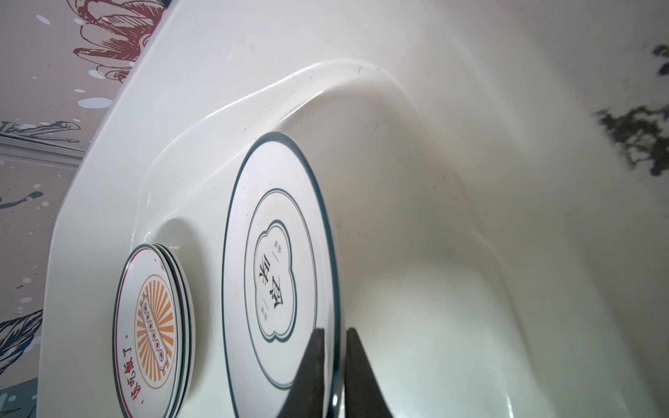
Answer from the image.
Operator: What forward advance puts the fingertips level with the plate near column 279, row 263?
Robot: Around 6.5 cm forward.
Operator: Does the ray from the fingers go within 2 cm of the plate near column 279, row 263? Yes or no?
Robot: No
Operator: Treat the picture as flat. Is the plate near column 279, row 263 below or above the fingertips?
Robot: The plate near column 279, row 263 appears above the fingertips in the picture.
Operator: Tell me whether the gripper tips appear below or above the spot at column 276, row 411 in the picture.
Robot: The gripper tips appear above the spot at column 276, row 411 in the picture.
